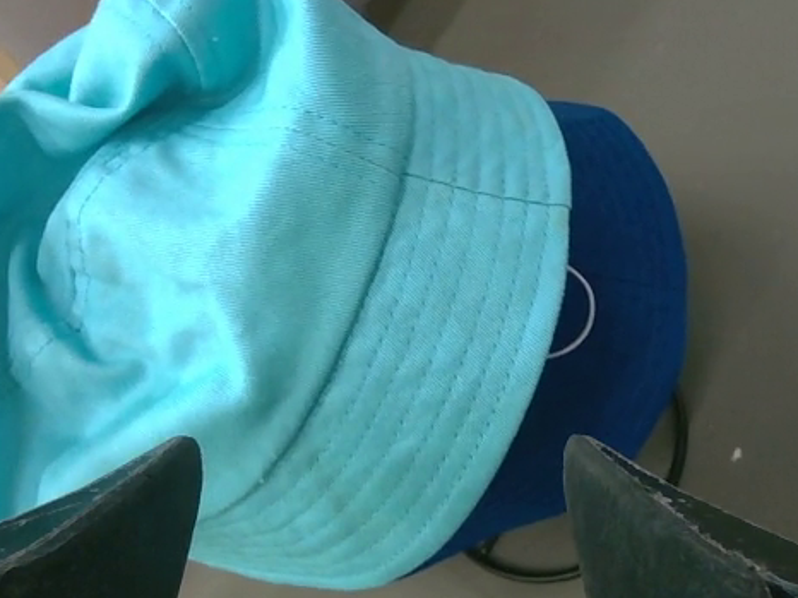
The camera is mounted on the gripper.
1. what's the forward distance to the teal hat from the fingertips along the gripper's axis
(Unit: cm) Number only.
4.3
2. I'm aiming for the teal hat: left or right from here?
left
